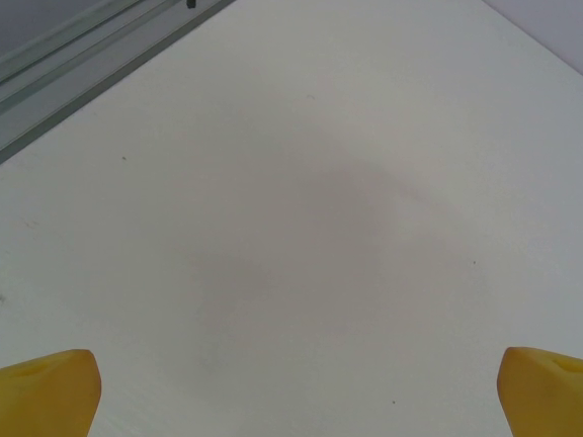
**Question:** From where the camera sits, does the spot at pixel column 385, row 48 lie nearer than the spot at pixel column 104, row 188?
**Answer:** no

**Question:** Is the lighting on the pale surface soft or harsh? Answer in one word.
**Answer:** Soft

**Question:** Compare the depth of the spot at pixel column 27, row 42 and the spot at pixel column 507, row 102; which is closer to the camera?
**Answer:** the spot at pixel column 27, row 42

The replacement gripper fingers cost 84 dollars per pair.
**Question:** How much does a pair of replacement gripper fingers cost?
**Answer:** A pair costs 84 dollars.

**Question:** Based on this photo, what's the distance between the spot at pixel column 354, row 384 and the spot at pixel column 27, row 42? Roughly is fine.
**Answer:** ~13 inches

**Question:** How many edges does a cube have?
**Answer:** Twelve edges

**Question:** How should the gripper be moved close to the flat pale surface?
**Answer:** Lower it slowly and stop at light contact so the fingers don't scrape the surface.

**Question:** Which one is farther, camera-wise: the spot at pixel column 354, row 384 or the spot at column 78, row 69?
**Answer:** the spot at column 78, row 69

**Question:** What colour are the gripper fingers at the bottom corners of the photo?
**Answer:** Yellow-orange

